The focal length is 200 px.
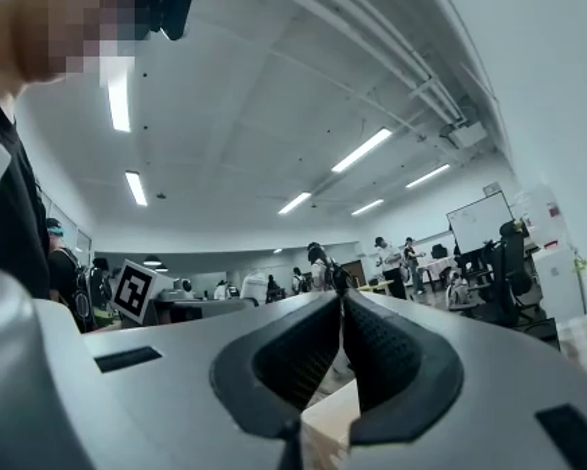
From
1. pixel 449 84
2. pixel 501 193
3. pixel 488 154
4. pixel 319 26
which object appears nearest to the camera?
pixel 319 26

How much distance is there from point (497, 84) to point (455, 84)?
2.454m

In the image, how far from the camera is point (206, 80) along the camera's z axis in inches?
89.46

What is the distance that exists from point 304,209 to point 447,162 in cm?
428.7

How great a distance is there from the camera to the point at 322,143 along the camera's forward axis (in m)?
3.790

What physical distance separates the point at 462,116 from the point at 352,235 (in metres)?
4.411

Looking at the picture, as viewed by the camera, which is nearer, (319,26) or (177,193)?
(319,26)

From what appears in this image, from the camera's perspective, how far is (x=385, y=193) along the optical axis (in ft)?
17.170

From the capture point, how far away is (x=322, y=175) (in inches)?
199.76

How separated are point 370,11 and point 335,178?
4107mm

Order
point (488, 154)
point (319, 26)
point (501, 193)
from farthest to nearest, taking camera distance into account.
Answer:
point (488, 154) > point (501, 193) > point (319, 26)

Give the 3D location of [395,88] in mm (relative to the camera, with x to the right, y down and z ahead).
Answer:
(1527, -2287, 2375)

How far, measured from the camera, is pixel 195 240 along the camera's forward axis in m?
5.274

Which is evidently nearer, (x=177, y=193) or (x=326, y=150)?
(x=326, y=150)

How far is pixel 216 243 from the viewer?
5400 millimetres

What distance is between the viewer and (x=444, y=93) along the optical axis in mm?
1547

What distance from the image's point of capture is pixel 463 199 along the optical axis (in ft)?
13.474

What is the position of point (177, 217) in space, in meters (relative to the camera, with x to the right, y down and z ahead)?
(-3.034, -0.355, 5.182)

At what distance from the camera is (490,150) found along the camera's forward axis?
3.428 m

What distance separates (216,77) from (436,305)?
5.352 meters

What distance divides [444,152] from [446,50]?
317.1cm

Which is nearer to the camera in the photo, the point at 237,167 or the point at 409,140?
the point at 409,140

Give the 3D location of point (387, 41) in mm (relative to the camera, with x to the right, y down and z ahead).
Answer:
(672, -1519, 1029)
